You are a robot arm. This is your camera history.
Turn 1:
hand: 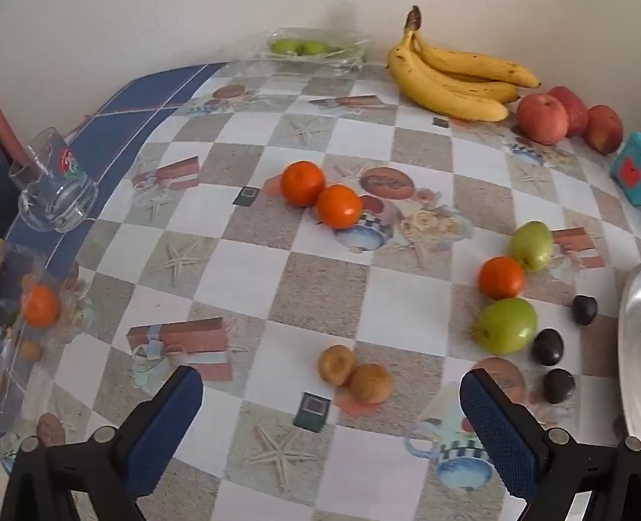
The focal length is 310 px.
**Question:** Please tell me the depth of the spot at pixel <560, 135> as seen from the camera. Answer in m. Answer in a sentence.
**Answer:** The estimated depth of the spot at pixel <560, 135> from the camera is 0.281 m.

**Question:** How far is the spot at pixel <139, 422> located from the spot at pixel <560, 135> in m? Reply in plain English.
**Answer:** Straight-line distance, the spot at pixel <139, 422> to the spot at pixel <560, 135>: 0.460 m.

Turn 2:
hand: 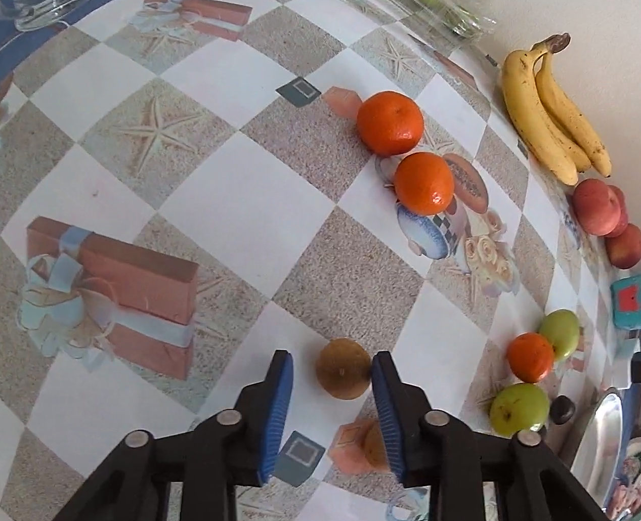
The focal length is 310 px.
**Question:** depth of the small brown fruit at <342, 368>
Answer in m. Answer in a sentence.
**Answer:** The camera sees the small brown fruit at <342, 368> at a depth of 0.120 m.

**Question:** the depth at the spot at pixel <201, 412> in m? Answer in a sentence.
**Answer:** The distance between the lens and the spot at pixel <201, 412> is 0.110 m.

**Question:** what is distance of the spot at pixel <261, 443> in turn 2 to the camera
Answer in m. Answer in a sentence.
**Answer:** The spot at pixel <261, 443> in turn 2 has a depth from the camera of 0.067 m.

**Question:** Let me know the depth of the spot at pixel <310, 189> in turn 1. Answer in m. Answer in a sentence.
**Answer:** Along the camera's viewing axis, the spot at pixel <310, 189> in turn 1 is 0.251 m out.

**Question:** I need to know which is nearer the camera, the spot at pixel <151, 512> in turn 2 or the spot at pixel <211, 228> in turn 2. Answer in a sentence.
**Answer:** Between the spot at pixel <211, 228> in turn 2 and the spot at pixel <151, 512> in turn 2, the nearer to the camera turns out to be the spot at pixel <151, 512> in turn 2.

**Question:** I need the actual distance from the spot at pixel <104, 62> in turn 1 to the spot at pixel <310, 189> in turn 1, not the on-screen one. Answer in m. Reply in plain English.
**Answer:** Straight-line distance, the spot at pixel <104, 62> in turn 1 to the spot at pixel <310, 189> in turn 1: 0.689 m.

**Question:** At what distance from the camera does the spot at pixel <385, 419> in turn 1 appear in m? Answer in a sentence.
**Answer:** The spot at pixel <385, 419> in turn 1 appears at a camera distance of 0.180 m.

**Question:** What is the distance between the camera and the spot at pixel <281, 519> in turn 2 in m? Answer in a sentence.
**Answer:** The picture puts the spot at pixel <281, 519> in turn 2 at a depth of 0.107 m.

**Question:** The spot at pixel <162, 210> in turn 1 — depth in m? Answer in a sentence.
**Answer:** The picture puts the spot at pixel <162, 210> in turn 1 at a depth of 0.287 m.

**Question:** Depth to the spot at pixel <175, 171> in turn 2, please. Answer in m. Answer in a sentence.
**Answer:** The scene depth at the spot at pixel <175, 171> in turn 2 is 0.131 m.

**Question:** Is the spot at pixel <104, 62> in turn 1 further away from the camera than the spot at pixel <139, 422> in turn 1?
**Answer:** yes

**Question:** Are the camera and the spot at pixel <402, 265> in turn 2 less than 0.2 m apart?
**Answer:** yes

